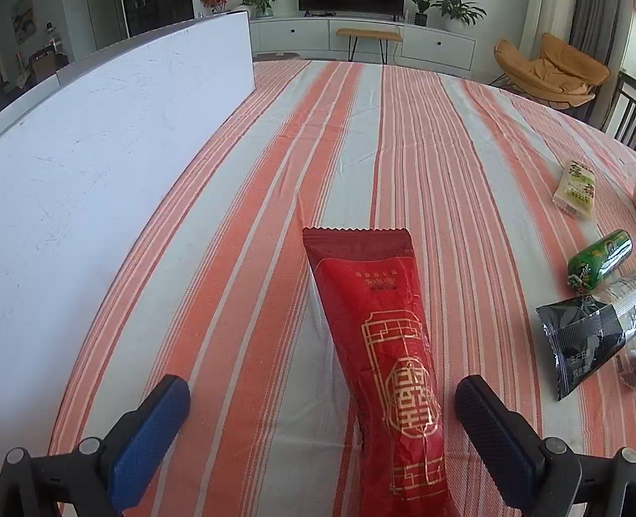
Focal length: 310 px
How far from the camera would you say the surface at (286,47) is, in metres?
about 2.193 meters
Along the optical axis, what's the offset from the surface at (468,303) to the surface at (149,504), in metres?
about -0.058 meters
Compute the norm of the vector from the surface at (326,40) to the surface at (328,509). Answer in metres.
about 2.749 meters
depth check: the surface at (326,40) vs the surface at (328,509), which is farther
the surface at (326,40)
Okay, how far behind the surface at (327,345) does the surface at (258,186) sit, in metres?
about 0.069 meters
